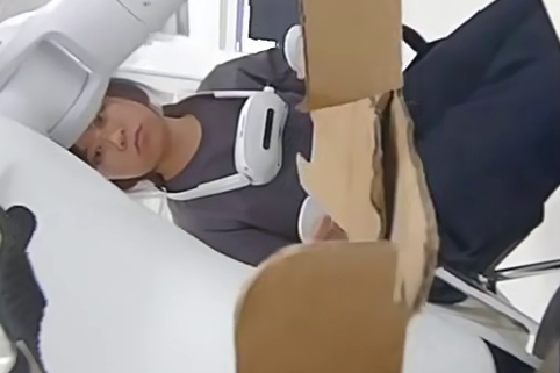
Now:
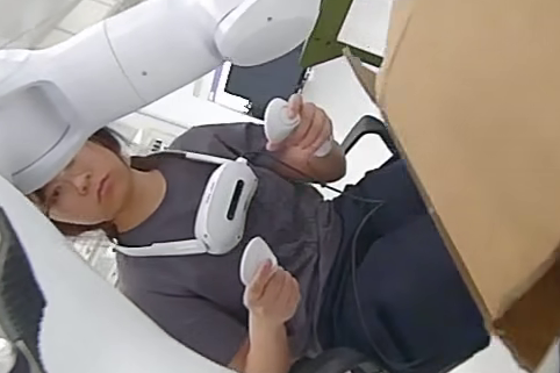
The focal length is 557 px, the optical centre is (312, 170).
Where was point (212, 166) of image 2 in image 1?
[240, 100]
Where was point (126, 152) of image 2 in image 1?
[155, 102]
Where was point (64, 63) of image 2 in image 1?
[65, 11]
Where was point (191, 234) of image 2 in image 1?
[232, 169]
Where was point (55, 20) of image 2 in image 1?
hidden
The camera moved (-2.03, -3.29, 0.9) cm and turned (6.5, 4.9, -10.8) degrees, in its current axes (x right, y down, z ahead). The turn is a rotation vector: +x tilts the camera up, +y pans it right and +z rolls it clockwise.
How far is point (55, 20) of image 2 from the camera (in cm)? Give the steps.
Match in image 1: hidden, so can't triangulate
Estimated depth ~ 598.2 cm
